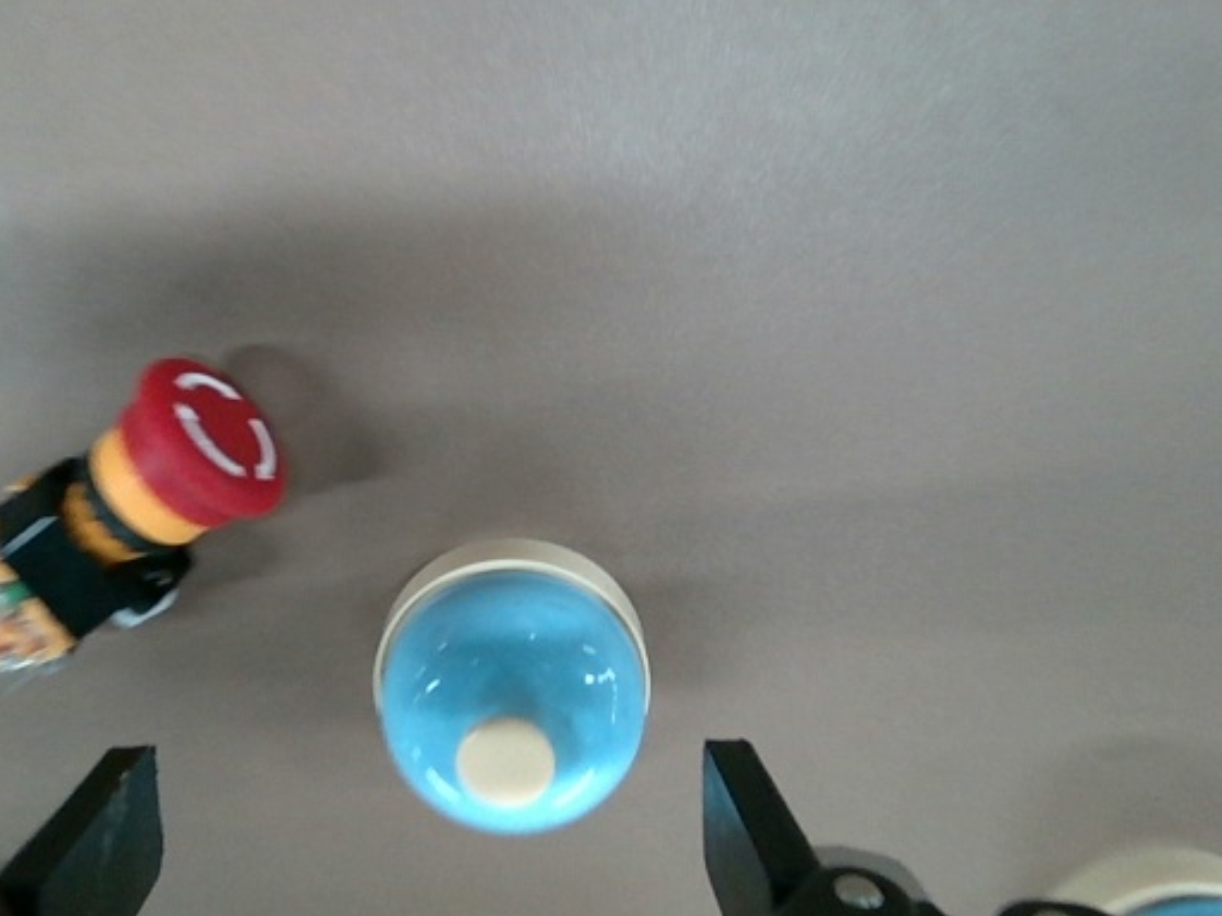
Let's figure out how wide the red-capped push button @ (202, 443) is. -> about 3.7 centimeters
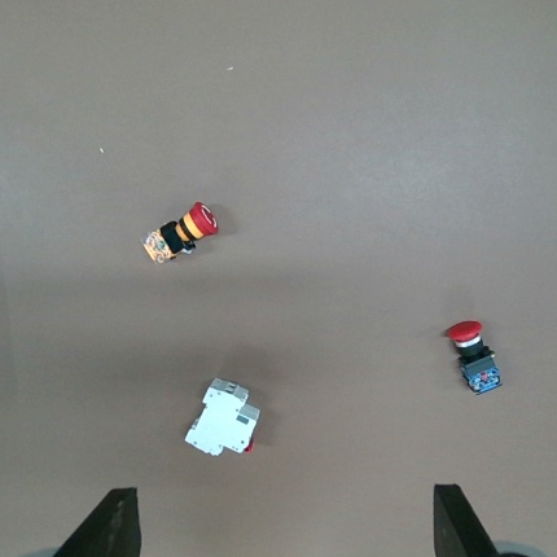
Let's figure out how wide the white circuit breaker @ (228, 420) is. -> about 6.0 centimeters
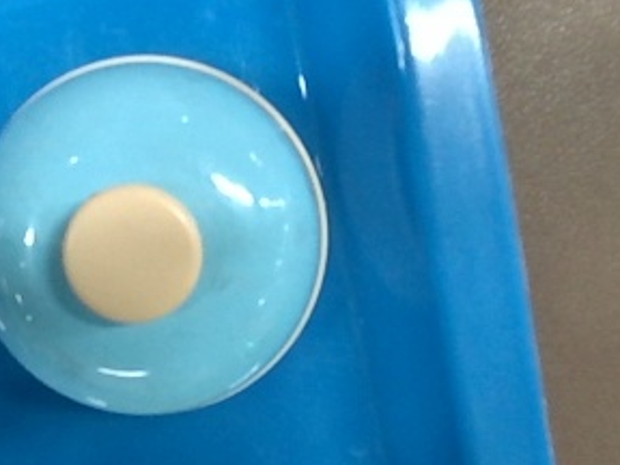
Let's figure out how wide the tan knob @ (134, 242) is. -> about 2.0 centimeters
